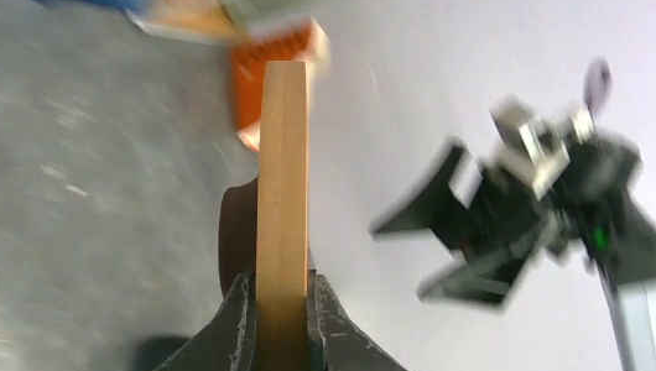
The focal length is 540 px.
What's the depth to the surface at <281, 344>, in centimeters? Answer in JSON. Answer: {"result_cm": 9.0}
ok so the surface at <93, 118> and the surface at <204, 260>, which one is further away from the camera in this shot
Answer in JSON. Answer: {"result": "surface at <204, 260>"}
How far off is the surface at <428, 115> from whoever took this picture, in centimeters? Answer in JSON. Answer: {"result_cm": 86.8}
